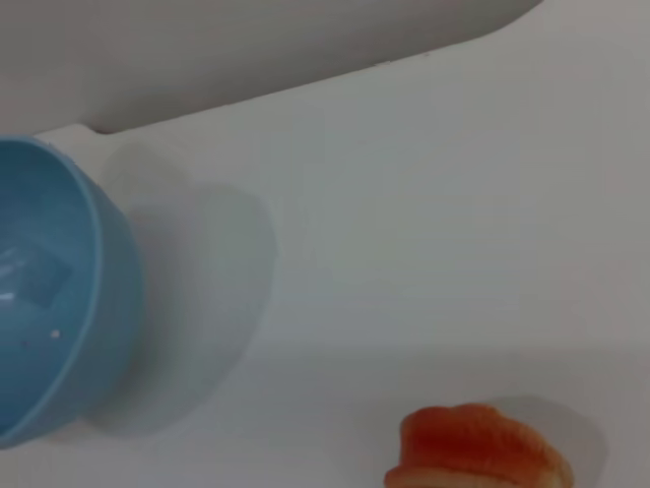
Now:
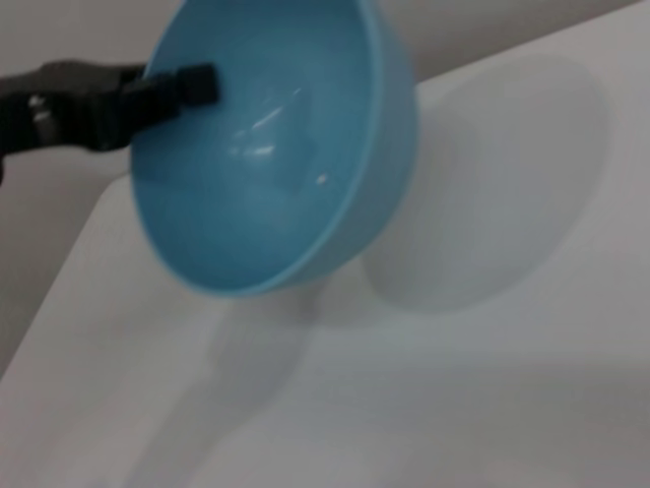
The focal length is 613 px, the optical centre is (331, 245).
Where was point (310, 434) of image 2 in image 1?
[58, 461]
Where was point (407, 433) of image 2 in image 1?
[146, 454]
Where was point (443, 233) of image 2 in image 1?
[190, 265]
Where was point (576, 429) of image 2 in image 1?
[278, 440]
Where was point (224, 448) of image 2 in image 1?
out of view
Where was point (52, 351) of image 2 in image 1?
out of view
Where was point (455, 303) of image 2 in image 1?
[196, 331]
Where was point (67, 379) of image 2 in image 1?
out of view
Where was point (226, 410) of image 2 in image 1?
out of view
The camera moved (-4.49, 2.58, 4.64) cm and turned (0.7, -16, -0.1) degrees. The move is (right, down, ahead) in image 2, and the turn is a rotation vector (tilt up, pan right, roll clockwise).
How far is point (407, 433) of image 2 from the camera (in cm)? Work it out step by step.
Match in image 1: (146, 454)
Lens distortion: small
Without the rotation = (146, 454) rotated by (-0.7, 16, 0.1) degrees = (322, 453)
Disparity in x = 322 - 407 = -85 px
Pixels from centre = 322 - 331 = -9 px
Depth = (focal length × move right - pixels from centre × move ahead) / disparity = (613 × (-4.49) - (-9) × 4.64) / (-85) = (-2752.37 - (-41.76)) / (-85) = -2710.61 / (-85) = 31.9 cm
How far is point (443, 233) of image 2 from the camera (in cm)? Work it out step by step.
Match in image 1: (190, 265)
Lens distortion: small
Without the rotation = (190, 265) rotated by (-0.7, 16, 0.1) degrees = (364, 272)
Disparity in x = 364 - 443 = -79 px
Pixels from centre = 364 - 331 = 33 px
Depth = (focal length × move right - pixels from centre × move ahead) / disparity = (613 × (-4.49) - 33 × 4.64) / (-79) = (-2752.37 - 153.12) / (-79) = -2905.49 / (-79) = 36.8 cm
